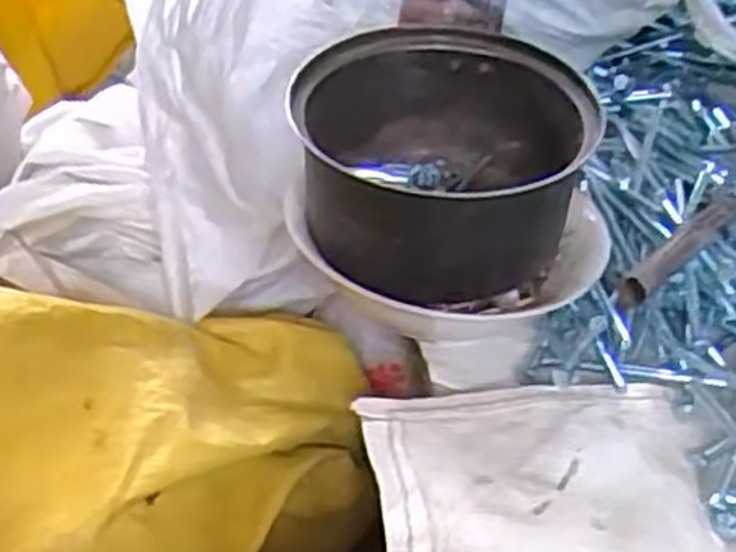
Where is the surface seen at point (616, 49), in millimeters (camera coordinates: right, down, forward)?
(242, -221, 954)

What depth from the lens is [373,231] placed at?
0.513 m

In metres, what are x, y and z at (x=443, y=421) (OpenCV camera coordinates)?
(0.041, 0.079, 0.532)

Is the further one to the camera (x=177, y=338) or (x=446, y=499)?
(x=177, y=338)

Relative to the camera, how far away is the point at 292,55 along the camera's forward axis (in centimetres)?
68.7

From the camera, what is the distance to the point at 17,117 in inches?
25.05

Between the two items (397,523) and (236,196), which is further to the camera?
(236,196)

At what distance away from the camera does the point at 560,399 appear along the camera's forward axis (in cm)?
55.3

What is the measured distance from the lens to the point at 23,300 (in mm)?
484

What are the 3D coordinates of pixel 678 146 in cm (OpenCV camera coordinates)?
(25.6, -10.6, 80.3)

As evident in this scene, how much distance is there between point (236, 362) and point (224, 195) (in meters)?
0.107

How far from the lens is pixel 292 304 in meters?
0.726

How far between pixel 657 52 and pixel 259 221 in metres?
0.534

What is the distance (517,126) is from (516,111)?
12mm

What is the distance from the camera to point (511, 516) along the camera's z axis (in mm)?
469

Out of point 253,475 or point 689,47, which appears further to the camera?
point 689,47

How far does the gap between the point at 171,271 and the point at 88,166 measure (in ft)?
0.284

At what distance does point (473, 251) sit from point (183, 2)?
25.4cm

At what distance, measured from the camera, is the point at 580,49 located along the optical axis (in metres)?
0.865

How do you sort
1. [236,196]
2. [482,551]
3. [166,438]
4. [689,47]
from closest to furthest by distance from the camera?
1. [482,551]
2. [166,438]
3. [236,196]
4. [689,47]

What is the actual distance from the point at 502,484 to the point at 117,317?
22.1 cm

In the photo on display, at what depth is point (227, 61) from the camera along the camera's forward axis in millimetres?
651

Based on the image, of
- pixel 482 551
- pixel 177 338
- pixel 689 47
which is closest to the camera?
pixel 482 551
